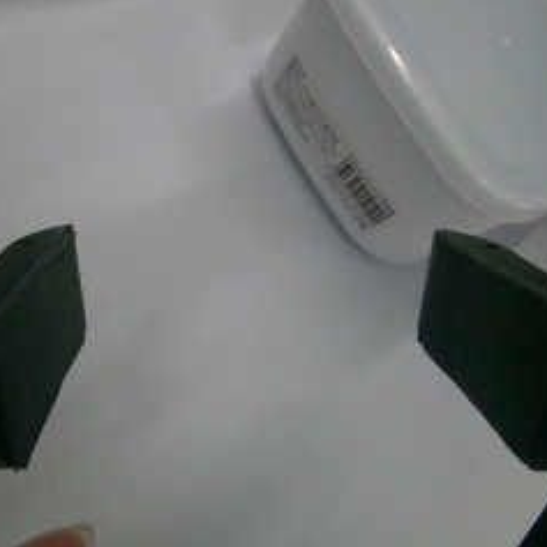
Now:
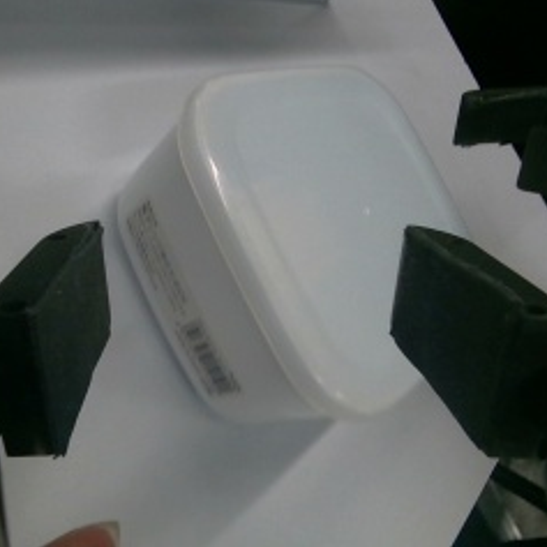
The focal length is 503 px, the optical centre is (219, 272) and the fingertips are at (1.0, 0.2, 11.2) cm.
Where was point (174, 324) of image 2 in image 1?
[325, 168]
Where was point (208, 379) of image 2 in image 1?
[361, 214]
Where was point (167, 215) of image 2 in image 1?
[314, 61]
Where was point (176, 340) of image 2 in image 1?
[326, 183]
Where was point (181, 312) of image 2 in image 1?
[332, 154]
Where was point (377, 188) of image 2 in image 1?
[514, 18]
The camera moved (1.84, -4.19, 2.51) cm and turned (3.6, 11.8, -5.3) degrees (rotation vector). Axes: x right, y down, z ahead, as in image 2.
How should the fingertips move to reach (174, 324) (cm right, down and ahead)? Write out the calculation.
In image 1: (325, 168)
Lens distortion: small
Corrected for the turn = (325, 168) rotated by (-3.6, -11.8, 5.3) degrees = (227, 208)
Shift in y = 208 − 324 = -116 px
Pixels from centre = 208 − 272 = -64 px
Depth = (focal length × move down − pixels from centre × move ahead) / shift = (503 × (-4.19) − (-64) × 2.51) / (-116) = (-2107.57 − (-160.64)) / (-116) = -1946.93 / (-116) = 16.8 cm
Right of the camera = (x − centre x) × depth / focal length = (174 − 219) × 16.8 / 503 = -1.5 cm
Down from the camera = (y − centre y) × depth / focal length = (324 − 272) × 16.8 / 503 = 1.7 cm
Offset = (right, down, depth) − fingertips = (-1.5, 1.7, 16.8) − (1.0, 0.2, 11.2) = (-2.5, 1.5, 5.6) cm
Would closing now pinch that exact spot? no
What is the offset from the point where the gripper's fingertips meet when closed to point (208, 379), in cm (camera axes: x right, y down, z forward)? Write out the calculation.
In image 1: (361, 214)
Lens distortion: small
Corrected for the turn = (361, 214) rotated by (-3.6, -11.8, 5.3) degrees = (257, 256)
Shift in y = 256 − 379 = -123 px
Pixels from centre = 256 − 272 = -16 px
Depth = (focal length × move down − pixels from centre × move ahead) / shift = (503 × (-4.19) − (-16) × 2.51) / (-123) = (-2107.57 − (-40.16)) / (-123) = -2067.41 / (-123) = 16.8 cm
Right of the camera = (x − centre x) × depth / focal length = (208 − 219) × 16.8 / 503 = -0.4 cm
Down from the camera = (y − centre y) × depth / focal length = (379 − 272) × 16.8 / 503 = 3.6 cm
Offset = (right, down, depth) − fingertips = (-0.4, 3.6, 16.8) − (1.0, 0.2, 11.2) = (-1.4, 3.4, 5.6) cm
Would closing now pinch that exact spot? no
